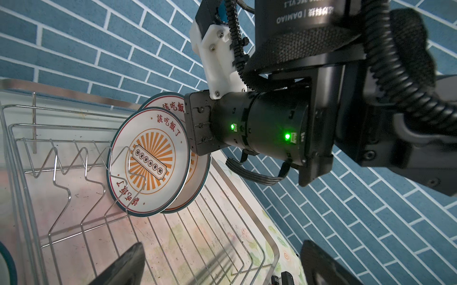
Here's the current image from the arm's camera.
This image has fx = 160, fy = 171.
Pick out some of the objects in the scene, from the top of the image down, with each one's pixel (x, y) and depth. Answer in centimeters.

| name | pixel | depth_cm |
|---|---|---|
| white plate | [150, 155] | 29.3 |
| white plate | [199, 169] | 28.3 |
| metal dish rack | [68, 229] | 23.5 |

